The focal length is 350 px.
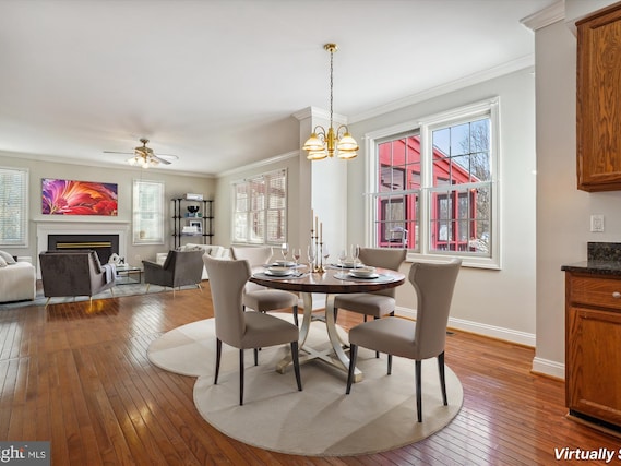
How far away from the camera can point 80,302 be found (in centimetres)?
540

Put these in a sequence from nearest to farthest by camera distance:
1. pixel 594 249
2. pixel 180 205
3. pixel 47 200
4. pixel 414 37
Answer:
1. pixel 594 249
2. pixel 414 37
3. pixel 47 200
4. pixel 180 205

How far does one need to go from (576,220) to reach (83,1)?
12.6ft

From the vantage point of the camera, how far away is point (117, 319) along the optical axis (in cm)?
446

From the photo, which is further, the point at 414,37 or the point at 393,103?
the point at 393,103

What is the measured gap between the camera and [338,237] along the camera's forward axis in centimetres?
493

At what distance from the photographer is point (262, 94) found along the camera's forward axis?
414cm

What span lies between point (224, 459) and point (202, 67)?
332cm

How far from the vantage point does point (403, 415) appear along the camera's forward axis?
207cm

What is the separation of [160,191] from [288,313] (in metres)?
5.95

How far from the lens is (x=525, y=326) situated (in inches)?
127

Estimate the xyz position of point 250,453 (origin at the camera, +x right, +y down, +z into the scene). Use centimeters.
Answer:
(-30, 110, 176)

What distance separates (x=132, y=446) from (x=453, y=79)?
411cm

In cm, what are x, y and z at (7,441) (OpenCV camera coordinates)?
(-159, 109, 189)

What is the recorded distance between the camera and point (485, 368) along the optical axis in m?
2.74

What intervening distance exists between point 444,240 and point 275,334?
2.50 meters

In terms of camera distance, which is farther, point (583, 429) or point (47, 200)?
point (47, 200)

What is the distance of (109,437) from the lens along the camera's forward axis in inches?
75.2

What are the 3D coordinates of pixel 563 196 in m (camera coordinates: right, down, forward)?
(1.89, -0.27, 2.52)

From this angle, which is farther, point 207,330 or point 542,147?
point 207,330

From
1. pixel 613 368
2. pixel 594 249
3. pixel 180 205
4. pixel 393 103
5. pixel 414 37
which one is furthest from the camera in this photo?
pixel 180 205

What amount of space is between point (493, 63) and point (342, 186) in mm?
2347

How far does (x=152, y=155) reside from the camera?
5.88 metres
